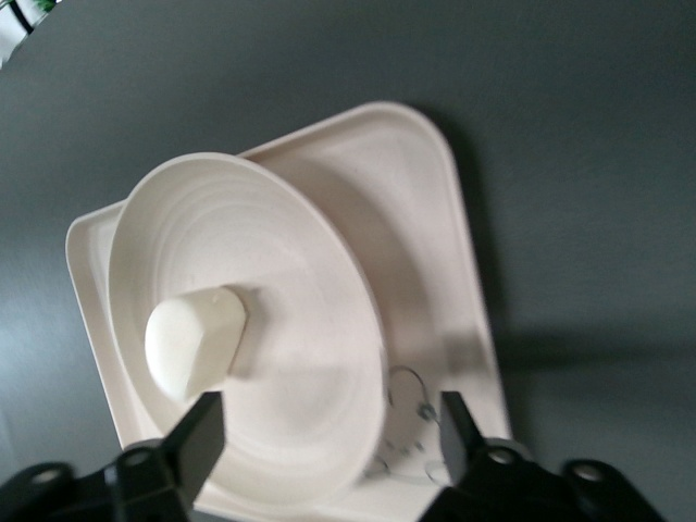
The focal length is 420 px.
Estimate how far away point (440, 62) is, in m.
0.18
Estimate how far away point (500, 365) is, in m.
0.19
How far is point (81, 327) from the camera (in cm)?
35.6
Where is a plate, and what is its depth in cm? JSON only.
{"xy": [209, 220], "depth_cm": 25.1}
